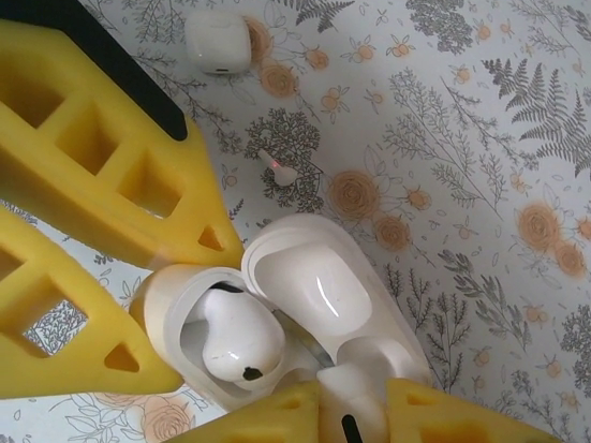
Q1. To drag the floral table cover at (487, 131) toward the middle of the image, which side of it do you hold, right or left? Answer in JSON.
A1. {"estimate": "left"}

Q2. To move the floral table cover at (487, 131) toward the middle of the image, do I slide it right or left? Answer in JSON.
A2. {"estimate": "left"}

